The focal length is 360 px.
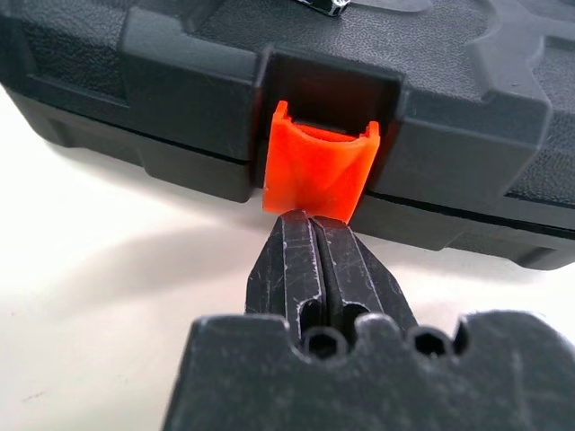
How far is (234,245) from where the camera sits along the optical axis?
0.395ft

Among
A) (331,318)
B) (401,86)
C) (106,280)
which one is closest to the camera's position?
(331,318)

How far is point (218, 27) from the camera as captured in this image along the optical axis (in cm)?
9.0

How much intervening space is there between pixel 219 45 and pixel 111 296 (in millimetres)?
79

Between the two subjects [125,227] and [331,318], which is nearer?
[331,318]

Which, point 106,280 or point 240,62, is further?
point 106,280

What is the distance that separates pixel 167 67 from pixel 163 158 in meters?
0.035

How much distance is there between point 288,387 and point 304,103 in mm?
71

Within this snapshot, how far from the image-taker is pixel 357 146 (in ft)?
0.265

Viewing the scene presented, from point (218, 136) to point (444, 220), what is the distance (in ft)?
0.237

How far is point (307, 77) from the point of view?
0.286ft

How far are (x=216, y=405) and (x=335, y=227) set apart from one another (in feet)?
0.182

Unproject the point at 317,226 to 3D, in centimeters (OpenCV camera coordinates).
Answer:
(0.9, 0.3, 8.9)

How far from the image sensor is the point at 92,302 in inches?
4.13

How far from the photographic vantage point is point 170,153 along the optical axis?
0.359 feet

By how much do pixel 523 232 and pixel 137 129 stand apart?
0.121m

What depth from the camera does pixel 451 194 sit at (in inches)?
3.87

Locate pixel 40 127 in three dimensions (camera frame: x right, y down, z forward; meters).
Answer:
(-0.083, -0.029, 0.120)

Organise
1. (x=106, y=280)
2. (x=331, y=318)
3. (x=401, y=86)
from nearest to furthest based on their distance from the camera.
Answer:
(x=331, y=318), (x=401, y=86), (x=106, y=280)

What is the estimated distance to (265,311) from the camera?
0.198 feet

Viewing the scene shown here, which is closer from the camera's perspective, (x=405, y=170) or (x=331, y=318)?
(x=331, y=318)

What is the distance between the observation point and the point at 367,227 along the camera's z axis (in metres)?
0.123

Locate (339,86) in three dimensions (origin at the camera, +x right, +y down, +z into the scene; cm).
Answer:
(1.4, -3.1, 8.7)
